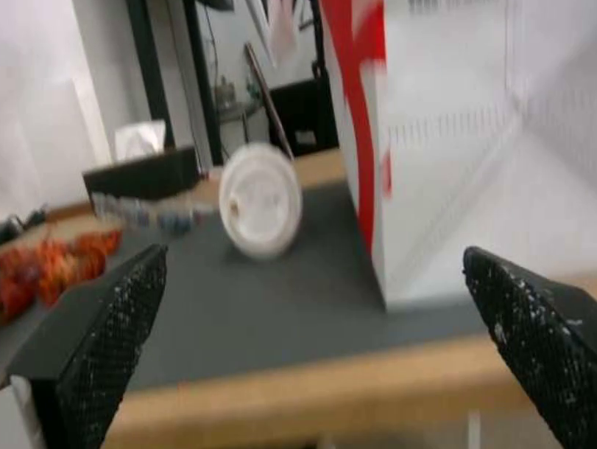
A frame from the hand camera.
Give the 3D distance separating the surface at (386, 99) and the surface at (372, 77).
0.014 metres.

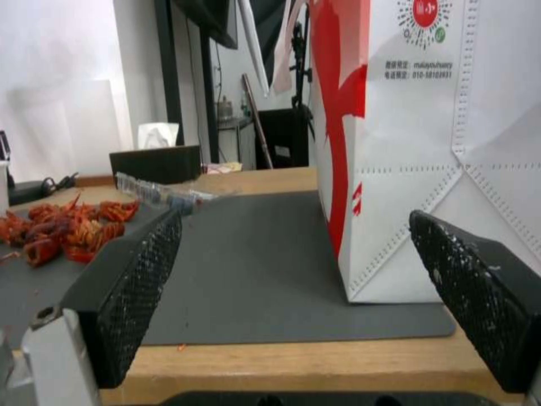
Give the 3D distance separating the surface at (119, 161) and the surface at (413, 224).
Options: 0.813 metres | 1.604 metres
0.813 metres

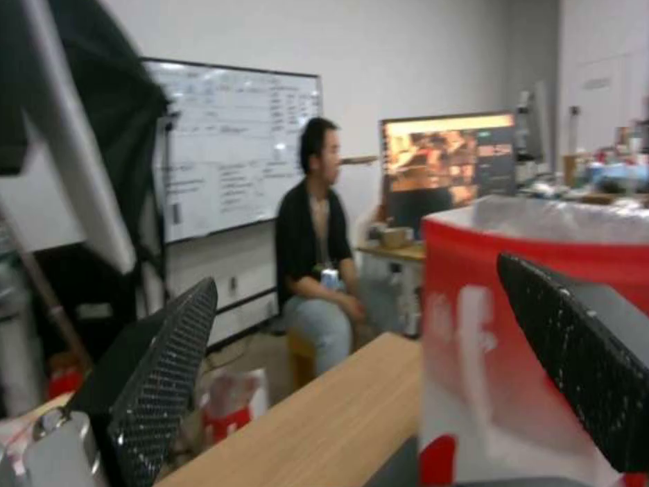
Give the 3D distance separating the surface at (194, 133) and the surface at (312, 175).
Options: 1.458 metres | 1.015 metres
1.015 metres

